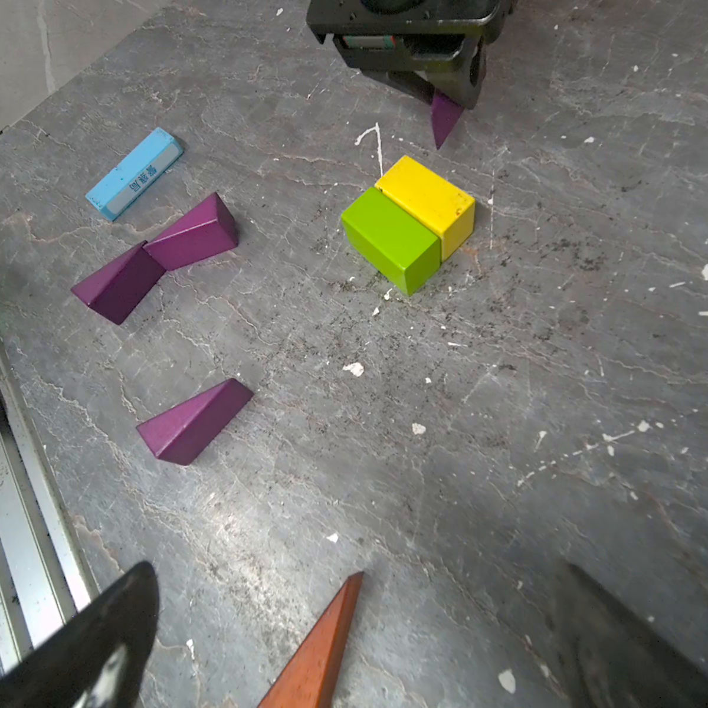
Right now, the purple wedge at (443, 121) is 0.26 metres from the gripper tips.
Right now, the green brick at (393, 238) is 0.18 metres from the gripper tips.
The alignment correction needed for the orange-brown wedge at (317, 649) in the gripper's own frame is 0.02 metres left and 0.09 metres down.
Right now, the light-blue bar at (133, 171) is 0.36 metres from the gripper tips.
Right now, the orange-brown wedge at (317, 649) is 0.10 metres from the gripper tips.
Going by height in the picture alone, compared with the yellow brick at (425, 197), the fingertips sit lower.
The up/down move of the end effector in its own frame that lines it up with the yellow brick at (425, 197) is 0.06 metres up.
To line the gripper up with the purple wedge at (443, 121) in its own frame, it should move 0.05 metres right and 0.10 metres up.
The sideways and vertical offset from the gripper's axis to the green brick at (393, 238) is 0.02 metres right and 0.04 metres up.
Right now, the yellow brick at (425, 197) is 0.21 metres from the gripper tips.
